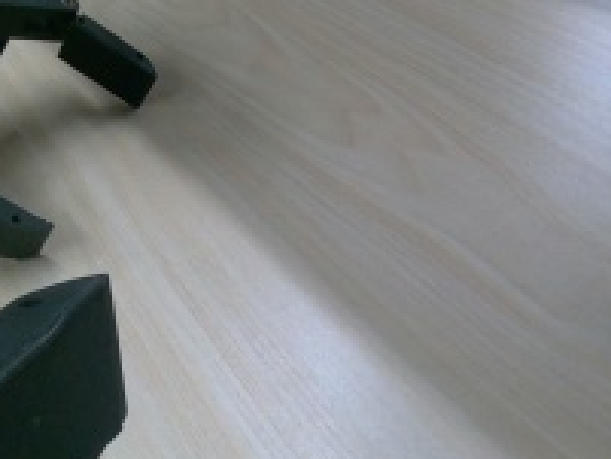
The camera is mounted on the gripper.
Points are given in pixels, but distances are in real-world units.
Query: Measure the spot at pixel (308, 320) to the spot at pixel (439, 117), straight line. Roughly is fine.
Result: about 0.11 meters
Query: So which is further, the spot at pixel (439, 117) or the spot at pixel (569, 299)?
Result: the spot at pixel (439, 117)
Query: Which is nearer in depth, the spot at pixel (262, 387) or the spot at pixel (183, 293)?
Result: the spot at pixel (262, 387)
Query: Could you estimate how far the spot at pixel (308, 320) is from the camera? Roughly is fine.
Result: about 0.19 meters
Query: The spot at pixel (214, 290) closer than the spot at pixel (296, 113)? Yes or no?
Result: yes
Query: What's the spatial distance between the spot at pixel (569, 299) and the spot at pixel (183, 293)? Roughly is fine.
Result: about 0.12 meters
